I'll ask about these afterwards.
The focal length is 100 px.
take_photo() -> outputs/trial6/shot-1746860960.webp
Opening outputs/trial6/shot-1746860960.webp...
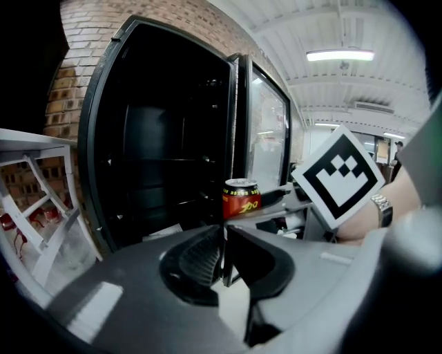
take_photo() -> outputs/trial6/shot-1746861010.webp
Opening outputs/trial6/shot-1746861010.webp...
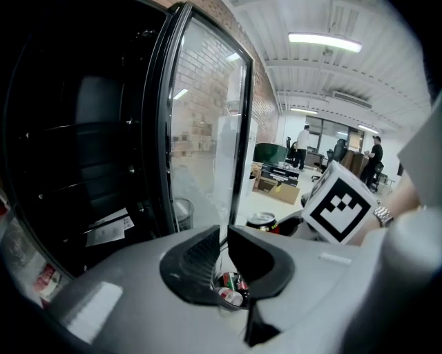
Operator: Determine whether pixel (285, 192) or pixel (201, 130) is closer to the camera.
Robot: pixel (201, 130)
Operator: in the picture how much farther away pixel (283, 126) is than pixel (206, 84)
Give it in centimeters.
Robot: roughly 377.8 cm
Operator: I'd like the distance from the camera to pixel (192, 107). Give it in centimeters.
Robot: roughly 23.9 cm
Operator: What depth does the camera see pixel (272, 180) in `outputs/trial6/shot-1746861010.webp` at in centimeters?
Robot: roughly 125.2 cm
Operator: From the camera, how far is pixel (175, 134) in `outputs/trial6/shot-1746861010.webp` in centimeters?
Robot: roughly 22.4 cm
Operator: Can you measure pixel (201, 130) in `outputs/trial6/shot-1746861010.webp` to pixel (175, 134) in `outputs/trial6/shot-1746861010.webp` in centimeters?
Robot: roughly 8.9 cm
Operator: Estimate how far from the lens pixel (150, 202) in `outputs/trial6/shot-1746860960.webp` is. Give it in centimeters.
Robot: roughly 44.8 cm
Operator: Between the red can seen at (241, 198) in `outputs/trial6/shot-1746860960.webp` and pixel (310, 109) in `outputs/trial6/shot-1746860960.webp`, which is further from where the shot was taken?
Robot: pixel (310, 109) in `outputs/trial6/shot-1746860960.webp`
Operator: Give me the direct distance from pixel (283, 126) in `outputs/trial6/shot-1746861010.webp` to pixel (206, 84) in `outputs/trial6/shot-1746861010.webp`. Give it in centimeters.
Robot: roughly 505.7 cm
